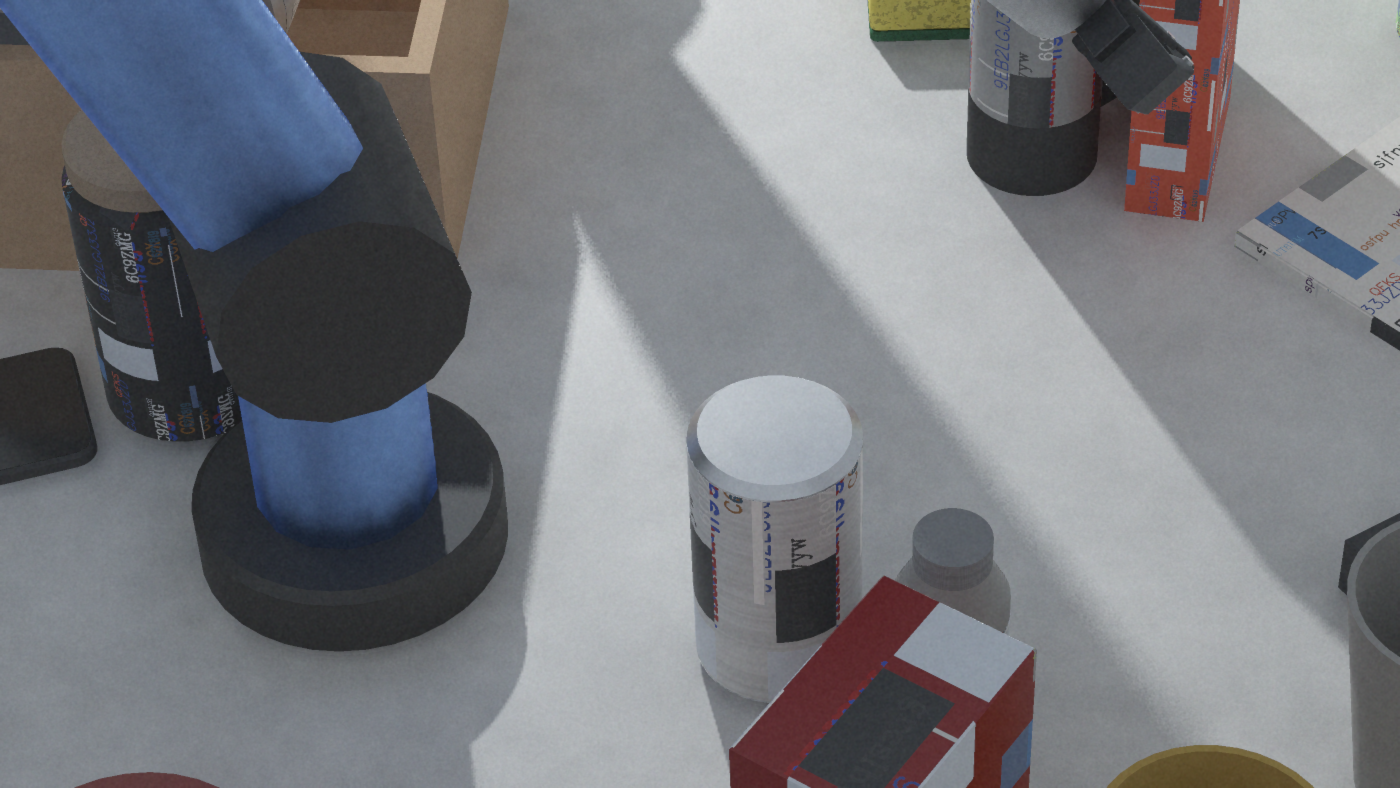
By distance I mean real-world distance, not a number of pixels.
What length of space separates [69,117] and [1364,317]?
0.56 meters

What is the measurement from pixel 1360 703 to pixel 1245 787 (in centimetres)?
6.1

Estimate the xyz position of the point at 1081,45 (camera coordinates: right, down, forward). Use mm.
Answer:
(145, -133, 1310)

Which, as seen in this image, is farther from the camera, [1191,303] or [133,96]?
[1191,303]

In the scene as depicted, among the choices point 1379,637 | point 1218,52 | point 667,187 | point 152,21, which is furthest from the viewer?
point 667,187

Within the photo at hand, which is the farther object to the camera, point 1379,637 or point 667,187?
point 667,187

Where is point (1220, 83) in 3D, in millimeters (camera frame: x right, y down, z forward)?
(228, -136, 1510)

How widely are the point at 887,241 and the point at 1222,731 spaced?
31.1 cm

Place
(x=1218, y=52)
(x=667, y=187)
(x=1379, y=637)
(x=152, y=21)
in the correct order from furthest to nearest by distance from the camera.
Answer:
1. (x=667, y=187)
2. (x=1218, y=52)
3. (x=1379, y=637)
4. (x=152, y=21)

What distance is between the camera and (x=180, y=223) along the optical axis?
125.2cm

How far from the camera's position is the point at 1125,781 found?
1.22m

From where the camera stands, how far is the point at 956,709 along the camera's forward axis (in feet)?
3.71

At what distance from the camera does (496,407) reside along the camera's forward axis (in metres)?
1.47

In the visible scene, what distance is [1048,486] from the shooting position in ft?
4.68

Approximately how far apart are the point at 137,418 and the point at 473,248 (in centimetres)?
18.1

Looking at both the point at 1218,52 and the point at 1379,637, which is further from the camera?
the point at 1218,52

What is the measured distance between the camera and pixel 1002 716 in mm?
1146

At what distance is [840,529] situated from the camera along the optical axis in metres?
1.29

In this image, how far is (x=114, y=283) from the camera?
139.4cm

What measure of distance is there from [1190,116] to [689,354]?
242 mm

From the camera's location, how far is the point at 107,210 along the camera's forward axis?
137.2 centimetres

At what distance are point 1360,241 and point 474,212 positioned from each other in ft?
1.30

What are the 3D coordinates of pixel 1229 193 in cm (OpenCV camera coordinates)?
(23.9, -9.1, 155.5)
